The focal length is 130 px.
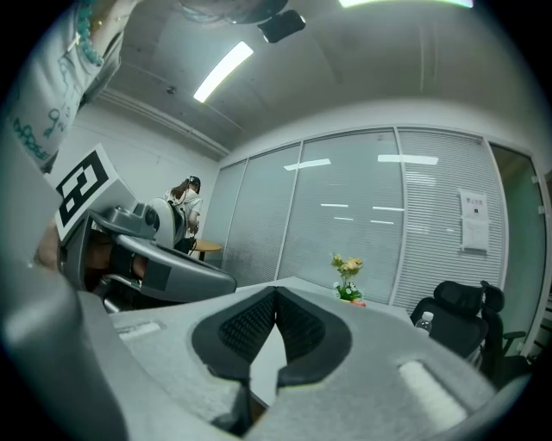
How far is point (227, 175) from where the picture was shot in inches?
106.23

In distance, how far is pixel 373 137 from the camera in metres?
1.04

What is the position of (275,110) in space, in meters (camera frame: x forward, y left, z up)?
(2.183, 0.031, 2.274)

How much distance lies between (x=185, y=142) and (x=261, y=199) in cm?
265.1

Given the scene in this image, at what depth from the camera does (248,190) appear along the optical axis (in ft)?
6.79

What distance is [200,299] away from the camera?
84mm

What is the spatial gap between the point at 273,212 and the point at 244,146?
1.86m

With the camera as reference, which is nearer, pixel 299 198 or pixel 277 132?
pixel 299 198

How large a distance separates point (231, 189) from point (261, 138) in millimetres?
1138

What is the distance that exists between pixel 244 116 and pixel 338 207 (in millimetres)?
3044

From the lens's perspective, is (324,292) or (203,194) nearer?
(324,292)

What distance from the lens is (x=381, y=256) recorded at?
860 millimetres

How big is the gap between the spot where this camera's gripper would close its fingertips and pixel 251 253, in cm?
171.4

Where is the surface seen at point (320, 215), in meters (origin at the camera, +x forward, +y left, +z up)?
(1.265, -0.433, 0.061)

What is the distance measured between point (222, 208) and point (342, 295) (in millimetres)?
2424

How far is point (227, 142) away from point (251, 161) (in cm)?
156.2

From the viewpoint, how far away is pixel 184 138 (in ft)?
8.04

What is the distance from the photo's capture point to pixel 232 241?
205.8 cm

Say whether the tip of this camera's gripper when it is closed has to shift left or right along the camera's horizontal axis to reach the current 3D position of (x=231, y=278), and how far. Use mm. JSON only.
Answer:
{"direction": "left", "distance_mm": 33}

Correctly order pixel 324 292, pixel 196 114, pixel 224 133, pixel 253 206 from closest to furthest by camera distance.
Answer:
1. pixel 324 292
2. pixel 253 206
3. pixel 196 114
4. pixel 224 133

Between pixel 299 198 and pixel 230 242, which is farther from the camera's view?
pixel 230 242

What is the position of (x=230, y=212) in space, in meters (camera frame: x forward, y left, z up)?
(2.260, 0.832, 0.172)

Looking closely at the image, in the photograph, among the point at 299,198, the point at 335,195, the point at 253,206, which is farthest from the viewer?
the point at 253,206

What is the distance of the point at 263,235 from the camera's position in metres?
1.67

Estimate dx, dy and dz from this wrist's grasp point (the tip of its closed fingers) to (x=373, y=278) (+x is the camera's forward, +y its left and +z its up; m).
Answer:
(0.754, -0.778, -0.404)

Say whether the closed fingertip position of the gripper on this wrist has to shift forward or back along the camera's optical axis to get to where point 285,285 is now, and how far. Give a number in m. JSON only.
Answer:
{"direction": "forward", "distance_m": 0.858}

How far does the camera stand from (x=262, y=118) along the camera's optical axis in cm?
239.2
